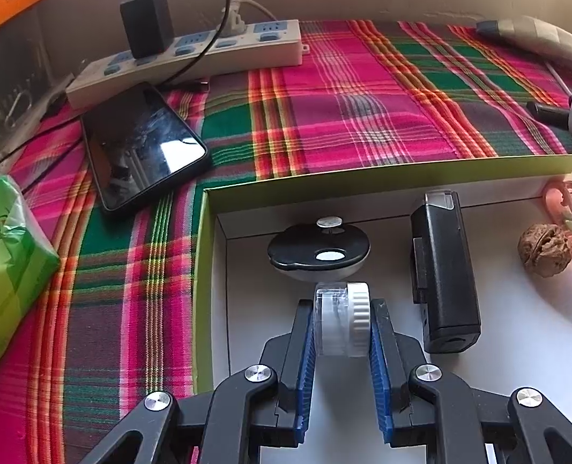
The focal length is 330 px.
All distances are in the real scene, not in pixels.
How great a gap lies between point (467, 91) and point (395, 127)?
10.3 centimetres

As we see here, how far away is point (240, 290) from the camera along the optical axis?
5.60 inches

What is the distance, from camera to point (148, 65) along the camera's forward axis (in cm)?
26.7

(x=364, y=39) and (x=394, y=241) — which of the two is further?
(x=364, y=39)

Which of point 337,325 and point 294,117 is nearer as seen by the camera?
point 337,325

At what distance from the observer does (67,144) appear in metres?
0.245

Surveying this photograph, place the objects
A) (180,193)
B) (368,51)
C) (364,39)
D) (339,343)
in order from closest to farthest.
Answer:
(339,343), (180,193), (368,51), (364,39)

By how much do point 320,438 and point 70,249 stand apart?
170 millimetres

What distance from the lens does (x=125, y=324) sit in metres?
0.139

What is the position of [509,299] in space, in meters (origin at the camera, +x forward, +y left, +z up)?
(0.123, -0.100, -0.032)

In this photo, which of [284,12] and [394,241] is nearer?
[394,241]

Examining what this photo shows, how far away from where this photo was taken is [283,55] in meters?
0.267

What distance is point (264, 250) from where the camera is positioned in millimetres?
154

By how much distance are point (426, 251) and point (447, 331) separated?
34 mm

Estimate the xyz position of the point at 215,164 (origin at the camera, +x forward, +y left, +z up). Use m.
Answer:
(0.197, 0.044, 0.041)

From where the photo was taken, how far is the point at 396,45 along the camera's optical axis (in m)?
0.304

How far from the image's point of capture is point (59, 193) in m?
0.203

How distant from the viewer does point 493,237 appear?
14.3cm

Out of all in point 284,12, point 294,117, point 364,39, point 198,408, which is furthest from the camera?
point 284,12

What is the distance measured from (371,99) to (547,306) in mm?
183

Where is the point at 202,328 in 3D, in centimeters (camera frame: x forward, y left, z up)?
(10.4, 2.8, -3.2)

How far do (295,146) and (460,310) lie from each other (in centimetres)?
13.8

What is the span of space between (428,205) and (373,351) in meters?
0.068
